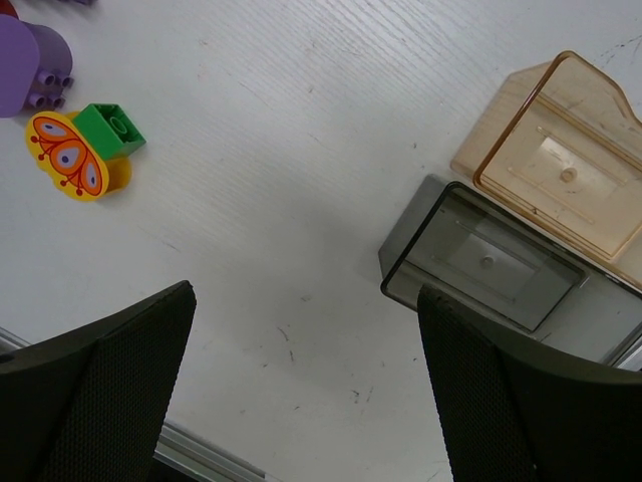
<question>What side-to-side motion aligns the claw with the tan container located at (562, 151)?</question>
<answer>174 millimetres to the right</answer>
<question>What side-to-side motion aligns the claw with the yellow-orange butterfly lego located at (70, 161)?</question>
<answer>162 millimetres to the left</answer>
<question>What side-to-side motion aligns the claw with the green block located at (112, 129)?</question>
<answer>133 millimetres to the left</answer>
